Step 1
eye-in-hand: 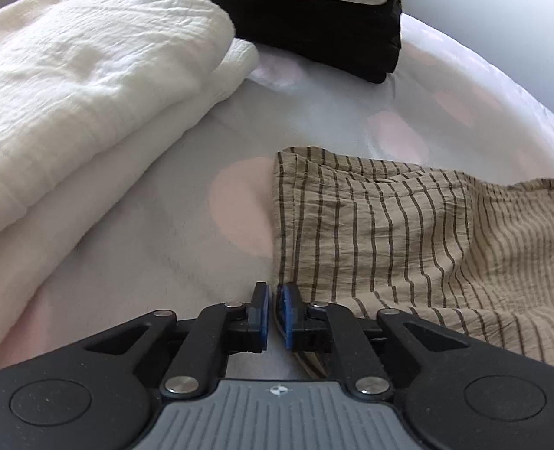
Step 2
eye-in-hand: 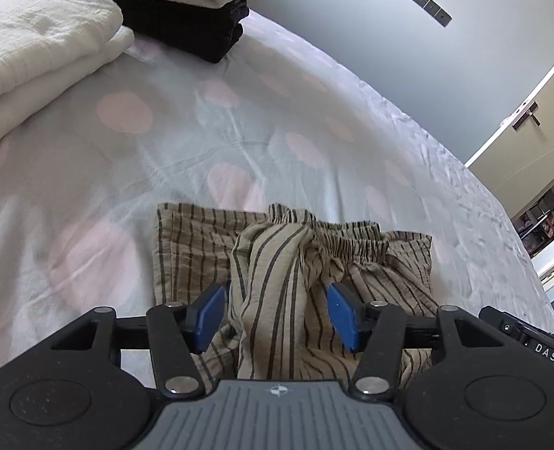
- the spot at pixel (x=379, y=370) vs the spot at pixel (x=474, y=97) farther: the spot at pixel (x=474, y=97)
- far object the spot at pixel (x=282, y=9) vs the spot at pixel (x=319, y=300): the spot at pixel (x=282, y=9)
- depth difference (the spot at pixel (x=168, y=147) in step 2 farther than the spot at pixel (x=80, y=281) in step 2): 13 cm
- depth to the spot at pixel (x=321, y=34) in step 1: 30 cm
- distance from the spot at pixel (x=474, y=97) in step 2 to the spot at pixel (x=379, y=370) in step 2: 222 cm
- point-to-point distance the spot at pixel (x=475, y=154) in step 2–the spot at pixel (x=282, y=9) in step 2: 158 cm
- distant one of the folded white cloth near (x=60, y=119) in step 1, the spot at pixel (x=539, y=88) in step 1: the spot at pixel (x=539, y=88) in step 1
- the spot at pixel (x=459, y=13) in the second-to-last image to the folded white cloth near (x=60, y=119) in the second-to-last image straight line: 181 cm
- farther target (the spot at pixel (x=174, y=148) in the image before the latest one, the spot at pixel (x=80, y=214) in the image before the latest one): the spot at pixel (x=174, y=148) in the image before the latest one
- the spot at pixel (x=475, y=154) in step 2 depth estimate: 190 cm
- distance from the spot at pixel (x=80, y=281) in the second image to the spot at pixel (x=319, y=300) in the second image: 17 cm
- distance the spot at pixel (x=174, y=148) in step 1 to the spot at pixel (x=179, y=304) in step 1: 11 cm
